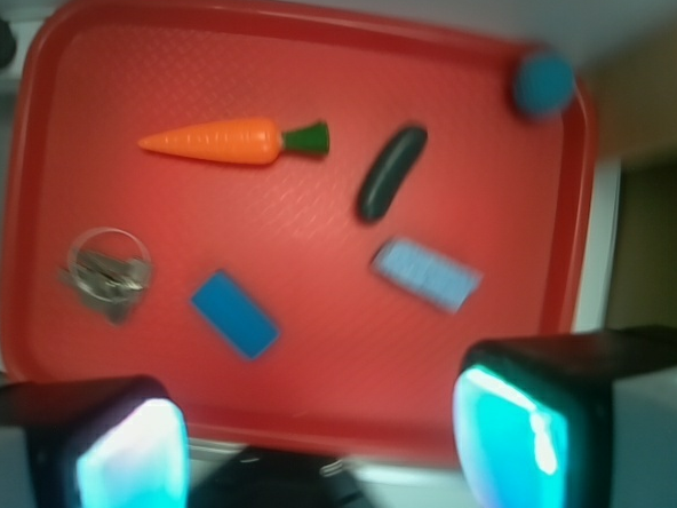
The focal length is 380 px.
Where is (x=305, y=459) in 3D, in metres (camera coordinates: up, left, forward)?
(-0.147, 0.023, 0.261)

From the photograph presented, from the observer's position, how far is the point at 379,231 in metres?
0.269

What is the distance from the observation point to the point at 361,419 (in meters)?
0.273

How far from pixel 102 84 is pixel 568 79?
12.55 inches

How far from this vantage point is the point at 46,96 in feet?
0.803

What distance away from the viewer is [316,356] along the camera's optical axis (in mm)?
268

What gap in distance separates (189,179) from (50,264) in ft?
0.383

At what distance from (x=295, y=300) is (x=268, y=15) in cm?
19.4

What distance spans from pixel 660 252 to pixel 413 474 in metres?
0.237

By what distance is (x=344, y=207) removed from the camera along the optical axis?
266mm

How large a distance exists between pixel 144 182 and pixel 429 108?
0.206 meters

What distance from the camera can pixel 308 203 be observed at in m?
0.263

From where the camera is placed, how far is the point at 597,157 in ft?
0.891

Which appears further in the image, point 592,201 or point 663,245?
point 592,201

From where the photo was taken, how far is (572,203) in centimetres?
27.3

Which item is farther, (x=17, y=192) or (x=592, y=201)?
(x=592, y=201)

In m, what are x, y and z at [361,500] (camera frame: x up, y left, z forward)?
(-0.175, -0.017, 0.257)

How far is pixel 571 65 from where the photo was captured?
0.246 metres

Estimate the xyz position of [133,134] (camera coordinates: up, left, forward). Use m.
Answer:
(0.083, 0.142, 0.252)

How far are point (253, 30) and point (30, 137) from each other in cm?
17.3
